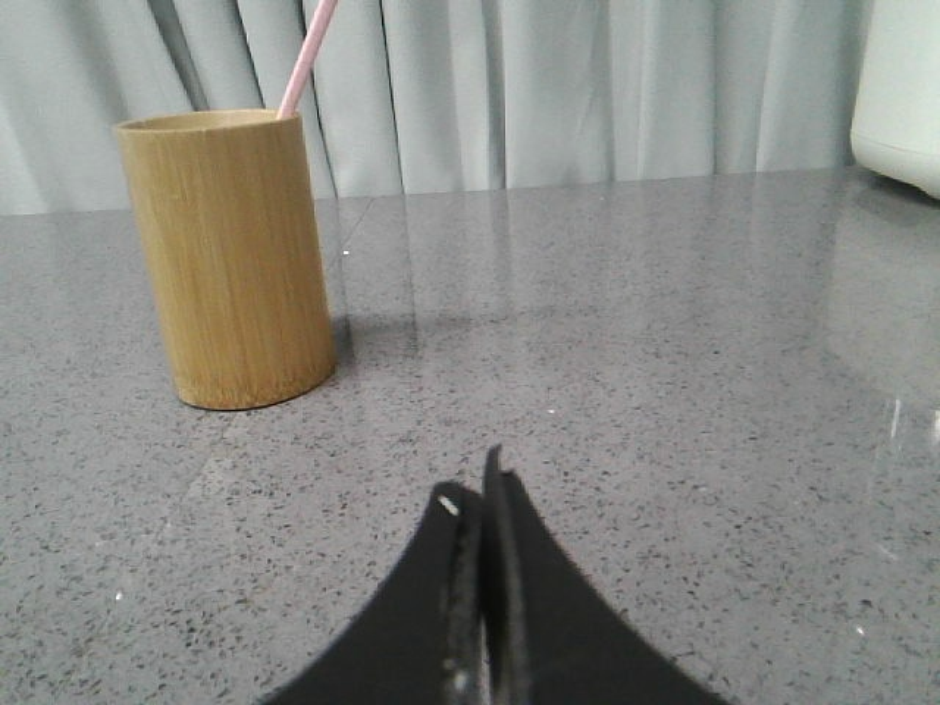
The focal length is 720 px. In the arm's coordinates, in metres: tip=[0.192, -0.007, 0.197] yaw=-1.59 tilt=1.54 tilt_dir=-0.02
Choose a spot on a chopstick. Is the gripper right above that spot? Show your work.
Chopstick: pixel (306, 56)
Spot straight below the gripper: below the image
Error right in the image ≈ -0.069 m
Error up in the image ≈ 0.255 m
Image right, in the arm's axes = (cos(yaw), sin(yaw)) = (cos(-1.59), sin(-1.59)) = (-0.019, -1.000)
Image up, in the arm's axes = (-sin(yaw), cos(yaw)) = (1.000, -0.019)
Move = error right × image right + error up × image up = -0.069 × (-0.019, -1.000) + 0.255 × (1.000, -0.019) = (0.256, 0.064) m
Target = tip + move = (0.192, -0.007) + (0.256, 0.064) = (0.448, 0.057) m
Distance to move = √(0.256² + 0.064²) = 0.264 m
Lined up (within 0.02 m)? 0.264 ≥ 0.02, so no
